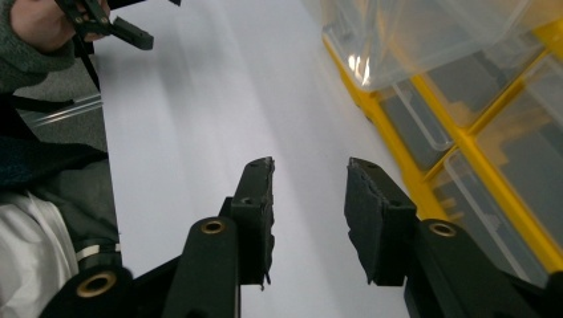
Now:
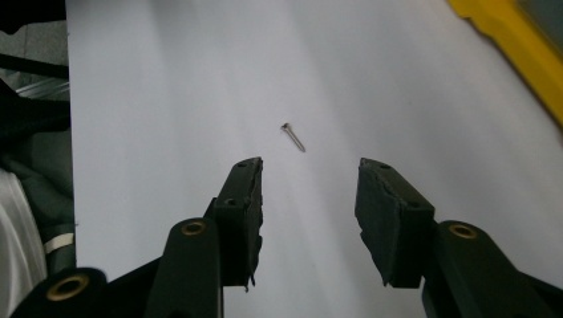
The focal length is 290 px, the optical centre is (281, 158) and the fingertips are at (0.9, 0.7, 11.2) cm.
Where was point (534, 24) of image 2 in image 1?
[387, 117]
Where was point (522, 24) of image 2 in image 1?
[382, 116]
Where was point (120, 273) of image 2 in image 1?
[143, 271]
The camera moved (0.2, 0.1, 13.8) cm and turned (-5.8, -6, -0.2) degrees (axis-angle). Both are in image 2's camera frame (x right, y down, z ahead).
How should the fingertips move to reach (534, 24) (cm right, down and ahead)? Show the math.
In image 1: (387, 117)
Lens distortion: small
Without the rotation = (387, 117) rotated by (5.8, 6, 0.2) degrees = (426, 84)
Disparity in x = 426 - 534 = -108 px
Pixels from centre = 426 - 281 = 145 px
Depth = (focal length * move right - pixels from centre * move ahead) / disparity = (290 * 0.2 - 145 * 13.8) / (-108) = (58 - 2001) / (-108) = -1943 / (-108) = 18.0 cm
Right of the camera ~ 15.9 cm
Down from the camera ~ -8.4 cm
Offset = (right, down, depth) - fingertips = (15.9, -8.4, 18.0) - (0.9, 0.7, 11.2) = (15.0, -9.1, 6.8) cm
Would the fingertips close on that exact spot? no
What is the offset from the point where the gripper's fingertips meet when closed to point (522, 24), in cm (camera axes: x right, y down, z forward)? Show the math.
In image 1: (382, 116)
Lens distortion: small
Without the rotation = (382, 116) rotated by (5.8, 6, 0.2) degrees = (420, 83)
Disparity in x = 420 - 522 = -102 px
Pixels from centre = 420 - 281 = 139 px
Depth = (focal length * move right - pixels from centre * move ahead) / disparity = (290 * 0.2 - 139 * 13.8) / (-102) = (58 - 1918.2) / (-102) = -1860.2 / (-102) = 18.2 cm
Right of the camera ~ 15.3 cm
Down from the camera ~ -8.5 cm
Offset = (right, down, depth) - fingertips = (15.3, -8.5, 18.2) - (0.9, 0.7, 11.2) = (14.4, -9.2, 7.0) cm
Would the fingertips close on that exact spot? no
